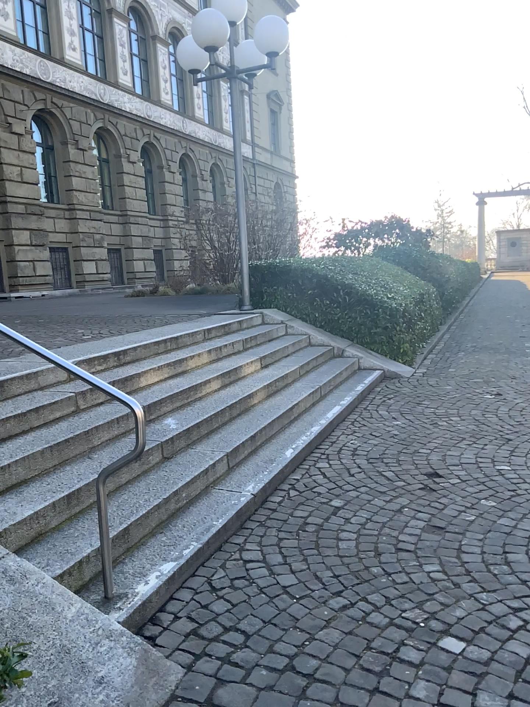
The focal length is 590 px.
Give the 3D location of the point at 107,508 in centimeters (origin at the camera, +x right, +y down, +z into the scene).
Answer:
(-84, 87, 316)

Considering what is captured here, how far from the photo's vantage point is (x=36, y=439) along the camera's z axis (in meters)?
3.50

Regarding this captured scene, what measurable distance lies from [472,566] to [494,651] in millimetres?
653

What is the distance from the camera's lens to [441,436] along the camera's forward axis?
4906 mm

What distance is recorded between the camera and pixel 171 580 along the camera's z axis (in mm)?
2779

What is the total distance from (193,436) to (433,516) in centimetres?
177

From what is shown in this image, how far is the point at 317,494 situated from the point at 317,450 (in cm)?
83

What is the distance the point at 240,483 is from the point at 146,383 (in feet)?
4.45

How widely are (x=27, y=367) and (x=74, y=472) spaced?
1.35 m

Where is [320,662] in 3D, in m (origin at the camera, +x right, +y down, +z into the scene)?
(0.22, 1.22, 2.26)

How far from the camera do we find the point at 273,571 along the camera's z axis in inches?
115

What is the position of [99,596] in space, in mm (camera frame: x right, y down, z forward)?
(-719, 1096, 2564)

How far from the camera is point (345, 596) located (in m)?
2.68

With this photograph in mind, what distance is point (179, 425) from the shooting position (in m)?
4.27

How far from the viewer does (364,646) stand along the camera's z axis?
233 centimetres

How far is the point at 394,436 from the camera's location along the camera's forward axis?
4973 mm

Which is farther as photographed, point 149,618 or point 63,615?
point 149,618

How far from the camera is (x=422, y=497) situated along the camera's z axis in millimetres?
3760

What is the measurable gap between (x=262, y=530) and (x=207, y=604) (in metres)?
0.76
